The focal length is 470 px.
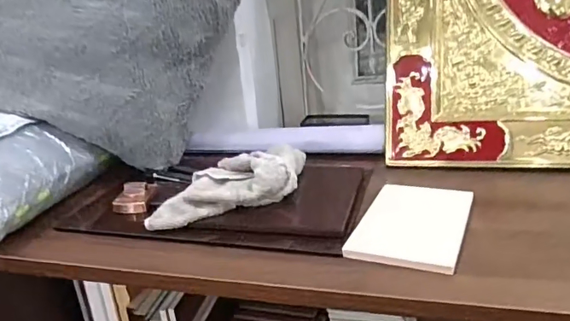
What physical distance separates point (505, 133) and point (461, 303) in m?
0.268

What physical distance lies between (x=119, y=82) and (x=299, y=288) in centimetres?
32.1

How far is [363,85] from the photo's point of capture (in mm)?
845

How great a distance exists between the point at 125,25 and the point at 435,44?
353mm

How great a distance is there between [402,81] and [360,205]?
0.176 meters

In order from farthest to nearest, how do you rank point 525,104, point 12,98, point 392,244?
point 12,98 → point 525,104 → point 392,244

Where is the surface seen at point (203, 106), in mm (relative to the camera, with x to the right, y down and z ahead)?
(-123, -81, 714)

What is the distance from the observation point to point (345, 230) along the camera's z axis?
429mm

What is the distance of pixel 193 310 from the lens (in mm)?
609

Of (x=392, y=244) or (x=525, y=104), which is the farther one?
(x=525, y=104)

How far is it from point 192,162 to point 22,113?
0.688ft

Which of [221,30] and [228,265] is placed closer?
[228,265]

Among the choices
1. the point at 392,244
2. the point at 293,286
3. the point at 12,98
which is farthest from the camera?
the point at 12,98

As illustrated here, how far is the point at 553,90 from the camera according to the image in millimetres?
514

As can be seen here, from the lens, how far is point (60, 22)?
530mm

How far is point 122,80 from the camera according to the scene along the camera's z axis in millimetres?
535

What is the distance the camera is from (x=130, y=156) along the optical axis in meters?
0.592

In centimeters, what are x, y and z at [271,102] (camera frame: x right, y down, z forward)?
(-2.2, -9.8, 80.5)

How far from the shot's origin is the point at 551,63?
1.703ft

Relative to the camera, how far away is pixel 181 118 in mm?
568

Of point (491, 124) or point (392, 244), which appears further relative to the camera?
point (491, 124)

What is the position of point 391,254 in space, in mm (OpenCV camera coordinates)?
(88, 78, 393)

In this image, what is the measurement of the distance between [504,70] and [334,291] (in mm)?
336
